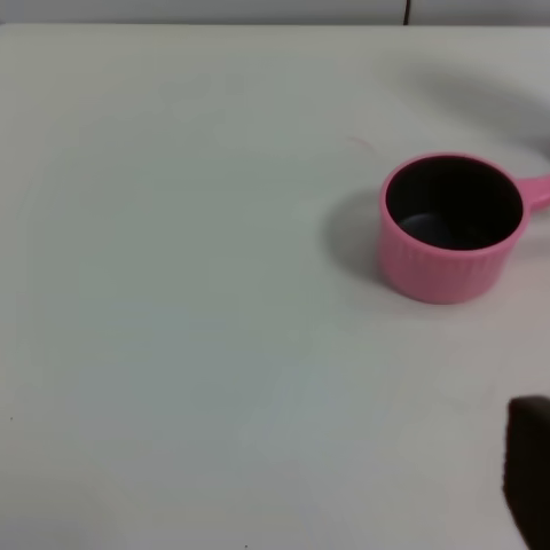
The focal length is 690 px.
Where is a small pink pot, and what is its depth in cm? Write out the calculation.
Position in the image: (456, 212)
Opposite edges: (483, 291), (487, 162)
Apparent span = √((487 - 483)² + (291 - 162)²) = 129 px
Actual span ≈ 8.2 cm
Depth = focal length · actual span / apparent span = 690 · 8.2 / 129 = 43.9 cm
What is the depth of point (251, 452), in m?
0.399
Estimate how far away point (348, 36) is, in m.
0.654
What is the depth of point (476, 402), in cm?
40.9
